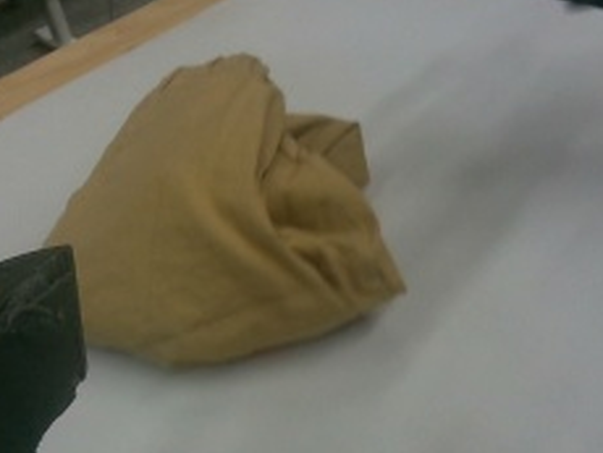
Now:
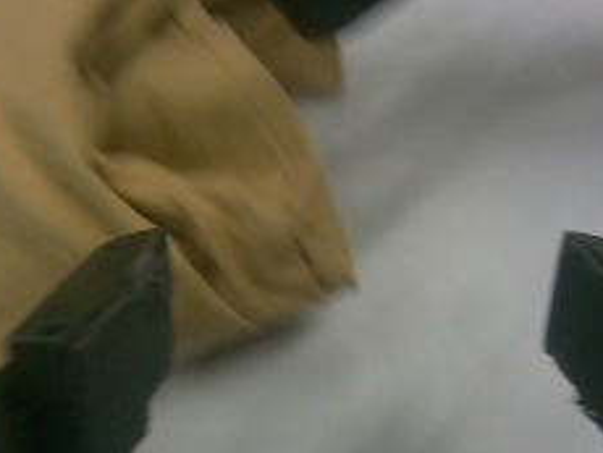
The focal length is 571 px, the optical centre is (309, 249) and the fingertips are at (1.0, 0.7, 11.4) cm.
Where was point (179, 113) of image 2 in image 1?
[299, 201]
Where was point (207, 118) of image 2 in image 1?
[315, 202]
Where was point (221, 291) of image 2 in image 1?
[340, 295]
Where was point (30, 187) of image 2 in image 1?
[239, 246]
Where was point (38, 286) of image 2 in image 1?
[238, 300]
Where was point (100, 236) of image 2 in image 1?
[280, 269]
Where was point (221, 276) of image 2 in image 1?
[340, 287]
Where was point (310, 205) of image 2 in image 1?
[379, 247]
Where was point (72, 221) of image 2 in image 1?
[263, 262]
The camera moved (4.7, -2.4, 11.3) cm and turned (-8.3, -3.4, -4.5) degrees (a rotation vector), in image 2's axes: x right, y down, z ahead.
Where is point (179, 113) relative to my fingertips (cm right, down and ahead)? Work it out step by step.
Match in image 1: (299, 201)
Lens distortion: small
With the camera's turn undone = (299, 201) rotated by (8.3, 3.4, 4.5) degrees = (340, 117)
Shift in x = 340 - 179 = 161 px
Pixels from centre = 340 - 309 = 31 px
Depth = (focal length * move right - pixels from centre * move ahead) / shift = (571 * 4.7 - 31 * 11.3) / 161 = (2683.7 - 350.3) / 161 = 2333.4 / 161 = 14.5 cm
Right of the camera = (x - centre x) * depth / focal length = (179 - 309) * 14.5 / 571 = -3.3 cm
Down from the camera = (y - centre y) * depth / focal length = (113 - 249) * 14.5 / 571 = -3.5 cm
From the fingertips = (right, down, depth) - fingertips = (-3.3, -3.5, 14.5) - (1.0, 0.7, 11.4) = (-4.3, -4.2, 3.1) cm
Between the fingers? no
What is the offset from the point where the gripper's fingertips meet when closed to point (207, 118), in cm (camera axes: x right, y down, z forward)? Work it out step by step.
Match in image 1: (315, 202)
Lens distortion: small
With the camera's turn undone = (315, 202) rotated by (8.3, 3.4, 4.5) degrees = (357, 119)
Shift in x = 357 - 207 = 150 px
Pixels from centre = 357 - 309 = 48 px
Depth = (focal length * move right - pixels from centre * move ahead) / shift = (571 * 4.7 - 48 * 11.3) / 150 = (2683.7 - 542.4) / 150 = 2141.3 / 150 = 14.3 cm
Right of the camera = (x - centre x) * depth / focal length = (207 - 309) * 14.3 / 571 = -2.6 cm
Down from the camera = (y - centre y) * depth / focal length = (118 - 249) * 14.3 / 571 = -3.3 cm
From the fingertips = (right, down, depth) - fingertips = (-2.6, -3.3, 14.3) - (1.0, 0.7, 11.4) = (-3.6, -4.0, 2.9) cm
Between the fingers? no
